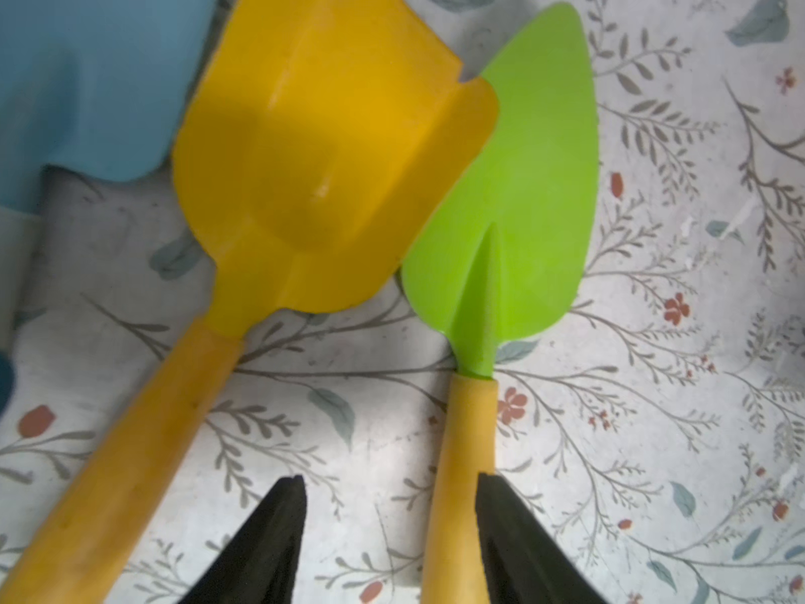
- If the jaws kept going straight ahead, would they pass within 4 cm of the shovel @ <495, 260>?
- Nope.
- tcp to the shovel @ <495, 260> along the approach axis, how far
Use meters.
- Roughly 0.053 m ahead of the tips.
